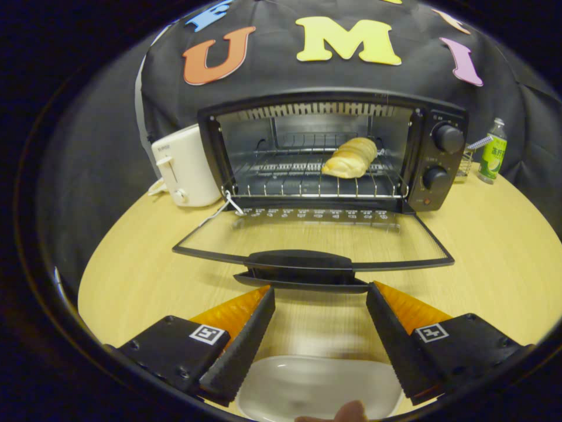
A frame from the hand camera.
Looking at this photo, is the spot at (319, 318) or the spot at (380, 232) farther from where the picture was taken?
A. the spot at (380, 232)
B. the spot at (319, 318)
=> A.
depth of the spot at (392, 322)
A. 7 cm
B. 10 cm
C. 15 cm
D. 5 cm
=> A.
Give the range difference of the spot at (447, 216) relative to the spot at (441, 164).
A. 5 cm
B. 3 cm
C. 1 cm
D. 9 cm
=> A.
